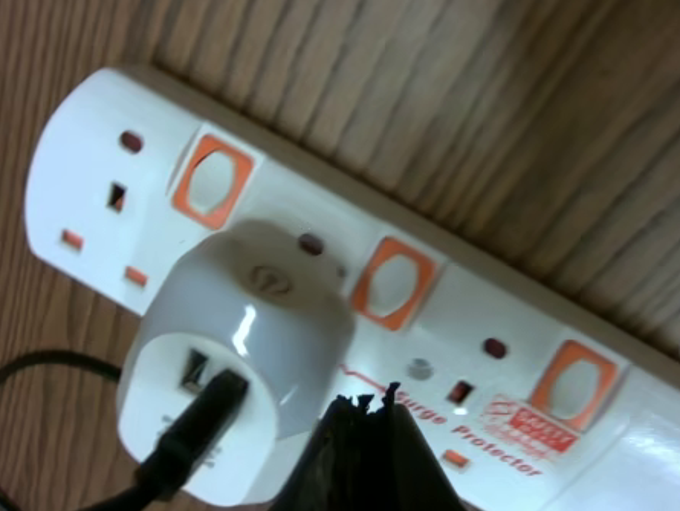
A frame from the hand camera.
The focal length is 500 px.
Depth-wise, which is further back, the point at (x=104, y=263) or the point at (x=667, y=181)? the point at (x=104, y=263)
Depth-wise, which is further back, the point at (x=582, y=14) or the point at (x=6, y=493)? the point at (x=6, y=493)
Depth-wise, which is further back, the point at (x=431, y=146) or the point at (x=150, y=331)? the point at (x=431, y=146)
